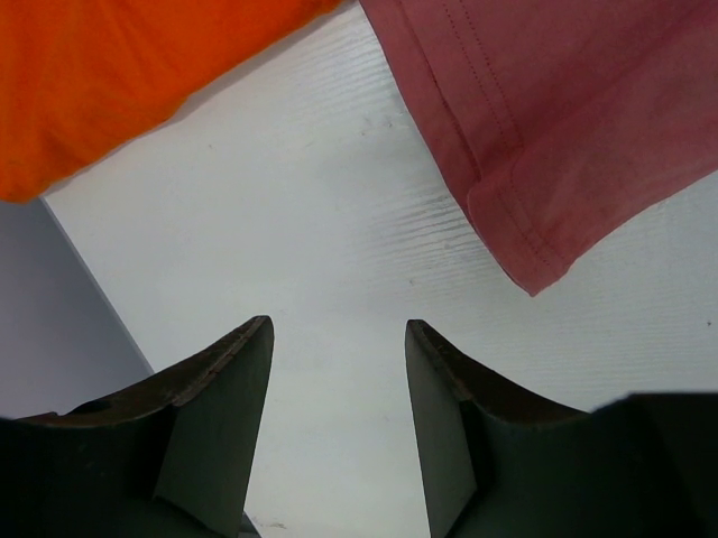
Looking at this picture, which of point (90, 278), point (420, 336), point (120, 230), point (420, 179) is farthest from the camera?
point (90, 278)

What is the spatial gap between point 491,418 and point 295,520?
0.38 meters

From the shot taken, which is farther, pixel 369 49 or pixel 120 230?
pixel 120 230

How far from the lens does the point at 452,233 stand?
0.21 metres

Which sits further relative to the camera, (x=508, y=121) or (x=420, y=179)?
(x=420, y=179)

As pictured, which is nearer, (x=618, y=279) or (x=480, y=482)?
(x=480, y=482)

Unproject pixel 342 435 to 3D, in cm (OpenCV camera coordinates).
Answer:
(-0.8, 11.2, 30.6)

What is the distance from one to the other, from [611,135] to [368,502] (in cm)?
29.9

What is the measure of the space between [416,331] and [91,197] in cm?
24.3

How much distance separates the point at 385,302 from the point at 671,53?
159 mm

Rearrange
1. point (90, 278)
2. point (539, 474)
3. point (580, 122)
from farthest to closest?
point (90, 278), point (580, 122), point (539, 474)

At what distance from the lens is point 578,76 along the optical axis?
16.2 centimetres

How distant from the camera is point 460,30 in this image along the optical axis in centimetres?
16.7

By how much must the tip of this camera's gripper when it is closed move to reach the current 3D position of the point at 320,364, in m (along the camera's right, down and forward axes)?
(-0.016, 0.040, 0.131)

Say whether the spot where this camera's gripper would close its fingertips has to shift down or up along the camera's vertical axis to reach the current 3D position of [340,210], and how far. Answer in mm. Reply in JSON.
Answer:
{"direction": "up", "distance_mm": 51}

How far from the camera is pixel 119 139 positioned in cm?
22.8

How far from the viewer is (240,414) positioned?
0.375ft

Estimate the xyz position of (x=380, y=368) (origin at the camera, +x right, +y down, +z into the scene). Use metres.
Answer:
(0.016, 0.056, 0.266)

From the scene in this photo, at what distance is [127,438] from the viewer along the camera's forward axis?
0.06m

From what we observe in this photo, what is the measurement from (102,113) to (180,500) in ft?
0.66

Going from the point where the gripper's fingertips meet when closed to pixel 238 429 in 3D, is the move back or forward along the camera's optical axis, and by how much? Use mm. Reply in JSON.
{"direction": "back", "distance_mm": 36}

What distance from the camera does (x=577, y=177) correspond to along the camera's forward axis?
15.8 cm

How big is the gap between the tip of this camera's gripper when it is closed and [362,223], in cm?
8.7

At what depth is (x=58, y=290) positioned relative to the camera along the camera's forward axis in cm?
33.4

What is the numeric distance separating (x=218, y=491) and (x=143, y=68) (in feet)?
0.59

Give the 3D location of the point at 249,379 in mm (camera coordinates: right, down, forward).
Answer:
(-30, 29, 124)

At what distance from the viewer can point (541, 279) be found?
7.04 inches
